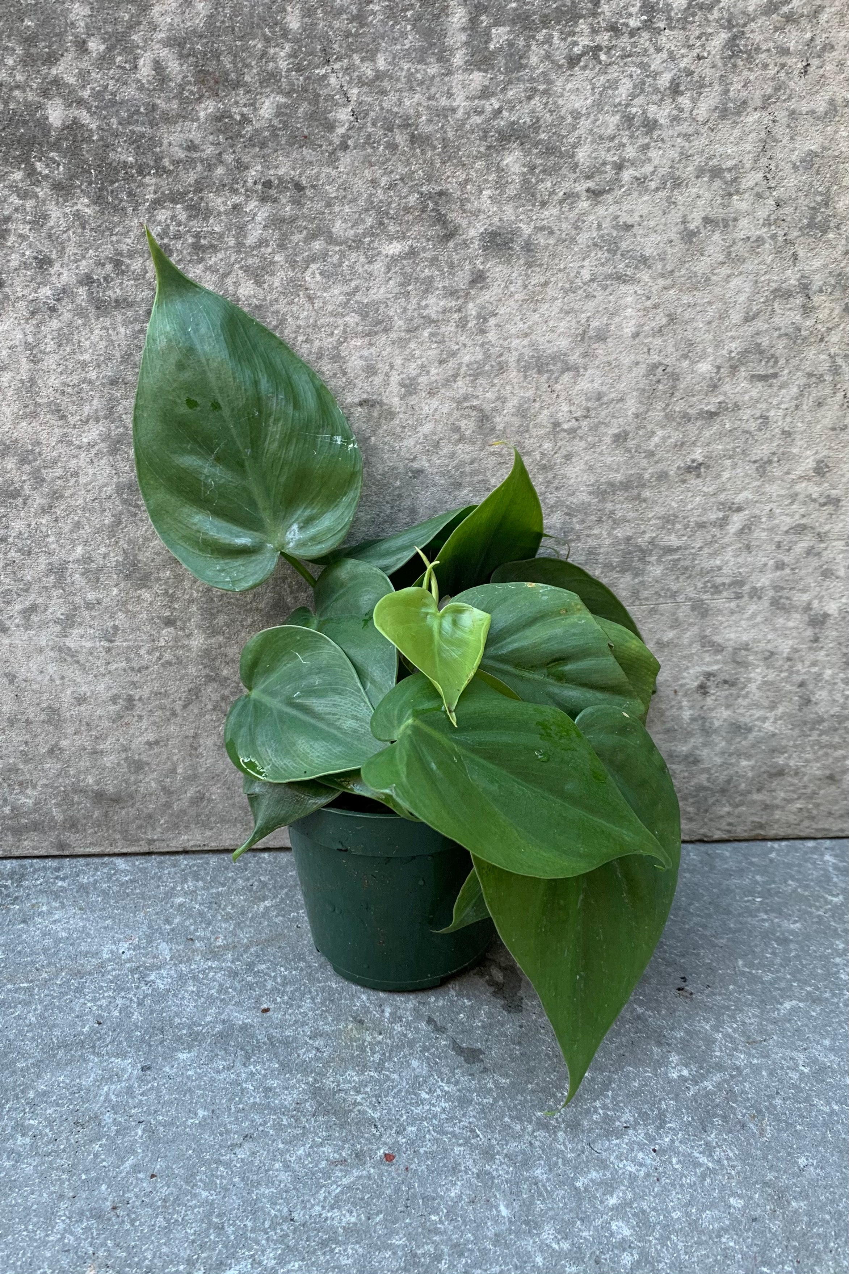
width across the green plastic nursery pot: 11.5 cm.
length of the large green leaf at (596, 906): 18.0 cm.
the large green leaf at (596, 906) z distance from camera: 56.1 cm.
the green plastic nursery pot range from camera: 62.9 cm.
